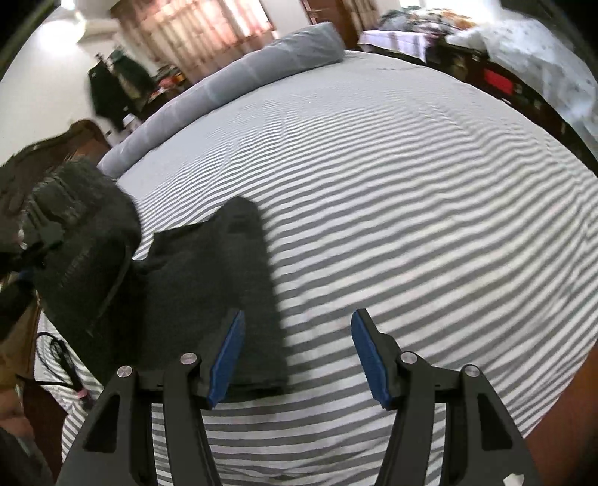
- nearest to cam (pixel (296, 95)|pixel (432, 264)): Pixel (432, 264)
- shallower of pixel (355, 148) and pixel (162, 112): Pixel (355, 148)
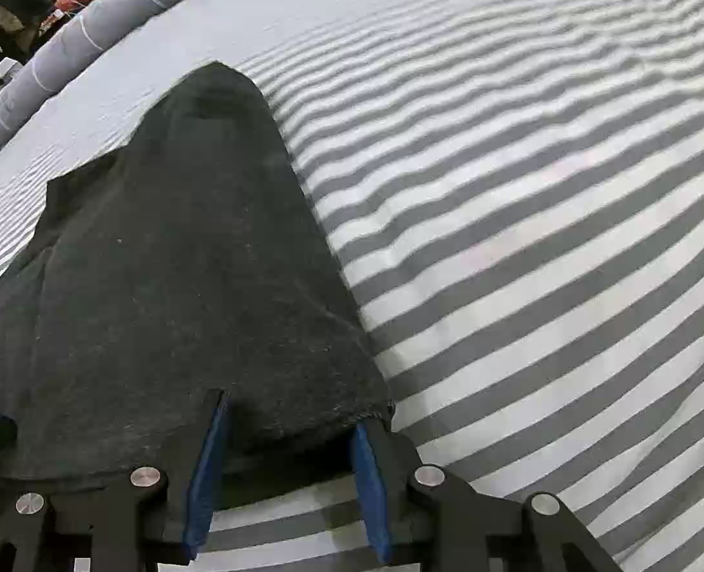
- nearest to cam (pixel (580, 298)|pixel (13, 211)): Pixel (580, 298)
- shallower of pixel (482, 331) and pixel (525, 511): Pixel (525, 511)
